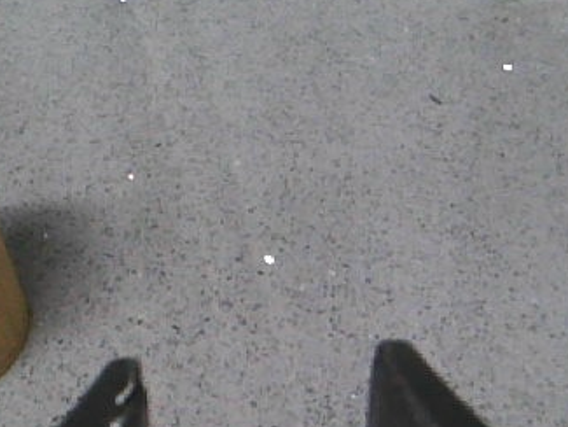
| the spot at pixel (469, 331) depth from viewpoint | 38.7 centimetres |
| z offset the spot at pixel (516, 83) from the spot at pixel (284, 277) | 9.8 centimetres |
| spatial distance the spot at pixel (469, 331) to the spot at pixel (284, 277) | 8.8 centimetres |
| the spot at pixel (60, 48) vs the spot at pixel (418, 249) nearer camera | the spot at pixel (418, 249) |
